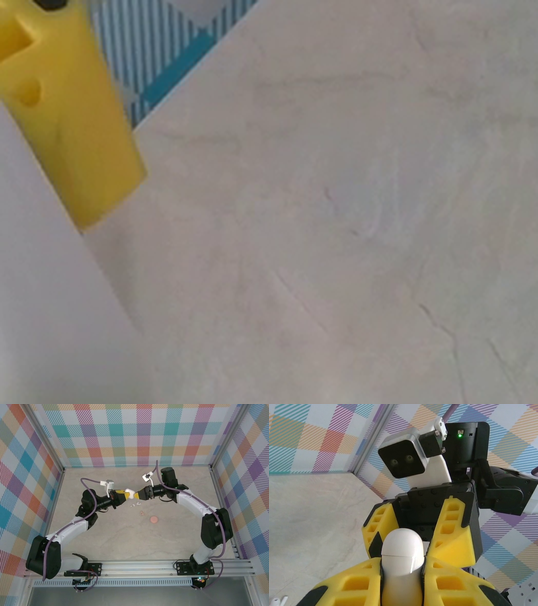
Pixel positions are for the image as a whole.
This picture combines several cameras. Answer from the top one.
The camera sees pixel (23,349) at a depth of 86 millimeters.
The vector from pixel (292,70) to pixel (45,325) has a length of 494 millimeters.
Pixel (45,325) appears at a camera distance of 88 millimeters.
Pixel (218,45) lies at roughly 659 millimeters from the camera.
